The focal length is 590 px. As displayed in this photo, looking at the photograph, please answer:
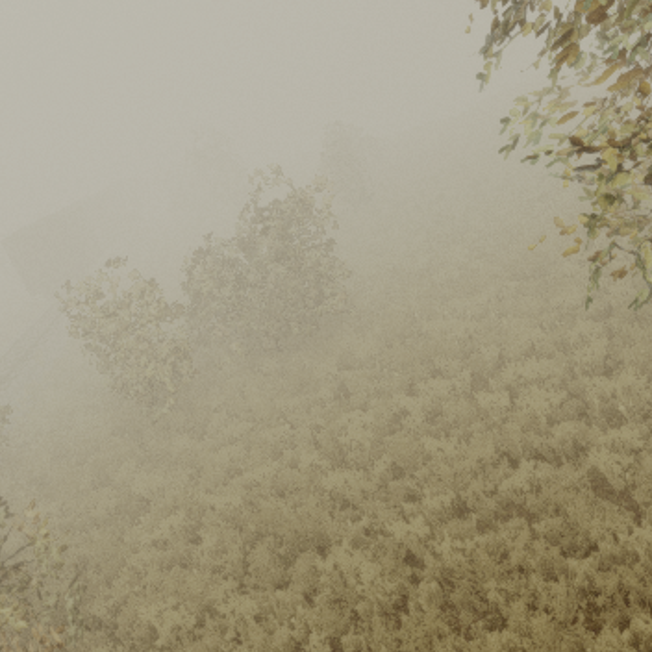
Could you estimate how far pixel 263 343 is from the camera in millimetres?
16003

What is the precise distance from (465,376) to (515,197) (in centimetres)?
1142

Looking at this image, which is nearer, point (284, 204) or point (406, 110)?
point (284, 204)

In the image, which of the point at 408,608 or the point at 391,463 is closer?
the point at 408,608

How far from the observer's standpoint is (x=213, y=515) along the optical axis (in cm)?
1023

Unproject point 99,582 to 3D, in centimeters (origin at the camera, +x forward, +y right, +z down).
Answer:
(993, -384, 428)

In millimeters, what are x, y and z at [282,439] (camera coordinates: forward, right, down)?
(11991, -923, 2241)

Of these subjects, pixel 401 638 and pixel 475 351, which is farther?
pixel 475 351

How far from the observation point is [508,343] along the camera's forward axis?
1216 centimetres

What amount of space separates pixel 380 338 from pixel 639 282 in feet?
18.0

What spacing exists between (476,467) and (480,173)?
64.1 feet

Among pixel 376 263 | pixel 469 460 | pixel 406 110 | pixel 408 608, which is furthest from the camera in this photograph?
pixel 406 110

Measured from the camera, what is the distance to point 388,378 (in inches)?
501

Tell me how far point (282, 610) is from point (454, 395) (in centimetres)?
531

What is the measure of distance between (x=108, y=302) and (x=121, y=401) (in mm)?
3801

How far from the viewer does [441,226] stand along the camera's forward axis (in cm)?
2053

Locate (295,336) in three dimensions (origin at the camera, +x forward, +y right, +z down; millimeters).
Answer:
(15438, -855, 232)

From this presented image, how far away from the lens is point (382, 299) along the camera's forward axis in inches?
667

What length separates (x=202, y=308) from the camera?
16932 mm

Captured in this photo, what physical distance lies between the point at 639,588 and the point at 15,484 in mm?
13171

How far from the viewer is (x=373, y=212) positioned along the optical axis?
1014 inches

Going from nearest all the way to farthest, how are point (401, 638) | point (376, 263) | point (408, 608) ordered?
point (401, 638), point (408, 608), point (376, 263)

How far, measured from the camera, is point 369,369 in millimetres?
13990
